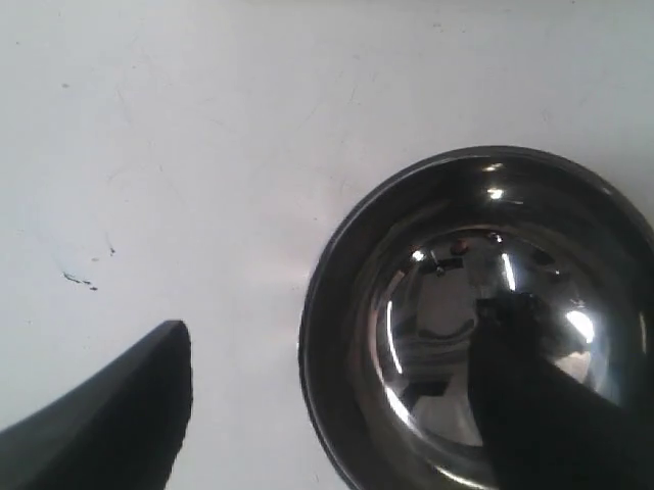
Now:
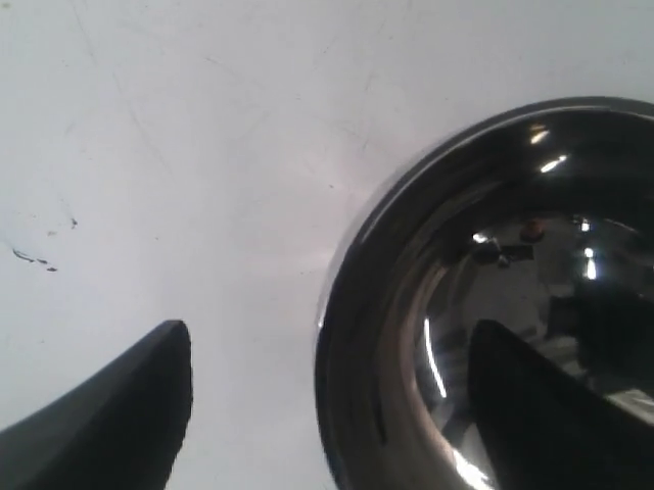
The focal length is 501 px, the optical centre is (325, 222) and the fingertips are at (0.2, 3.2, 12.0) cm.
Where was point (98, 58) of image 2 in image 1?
[134, 124]
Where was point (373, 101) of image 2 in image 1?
[347, 152]
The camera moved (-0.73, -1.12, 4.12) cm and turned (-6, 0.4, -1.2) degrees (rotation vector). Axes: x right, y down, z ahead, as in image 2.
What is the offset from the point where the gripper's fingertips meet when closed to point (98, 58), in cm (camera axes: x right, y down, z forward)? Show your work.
Same point in image 1: (134, 124)
Lens distortion: small
With the camera's turn undone = (134, 124) rotated by (6, -0.4, 1.2) degrees = (127, 64)
Disparity in x = 127 - 98 = 29 px
Pixels from centre = 127 - 325 = -198 px
Depth = (focal length * move right - pixels from centre * move ahead) / disparity = (501 * (-0.73) - (-198) * 4.12) / 29 = (-365.73 - (-815.76)) / 29 = 450.03 / 29 = 15.5 cm
Right of the camera = (x - centre x) * depth / focal length = (98 - 325) * 15.5 / 501 = -7.0 cm
Down from the camera = (y - centre y) * depth / focal length = (58 - 222) * 15.5 / 501 = -5.1 cm
Offset = (right, down, depth) - fingertips = (-7.0, -5.1, 15.5) - (0.2, 3.2, 12.0) = (-7.2, -8.3, 3.5) cm
Would closing now pinch that exact spot? no
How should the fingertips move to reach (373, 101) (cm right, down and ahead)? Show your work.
Same point in image 1: (347, 152)
Lens distortion: small
With the camera's turn undone = (347, 152) rotated by (6, -0.4, 1.2) degrees = (346, 98)
Disparity in x = 346 - 373 = -27 px
Pixels from centre = 346 - 325 = 21 px
Depth = (focal length * move right - pixels from centre * move ahead) / disparity = (501 * (-0.73) - 21 * 4.12) / (-27) = (-365.73 - 86.52) / (-27) = -452.25 / (-27) = 16.8 cm
Right of the camera = (x - centre x) * depth / focal length = (373 - 325) * 16.8 / 501 = 1.6 cm
Down from the camera = (y - centre y) * depth / focal length = (101 - 222) * 16.8 / 501 = -4.1 cm
Offset = (right, down, depth) - fingertips = (1.6, -4.1, 16.8) - (0.2, 3.2, 12.0) = (1.4, -7.3, 4.8) cm
Would closing now pinch that exact spot? no
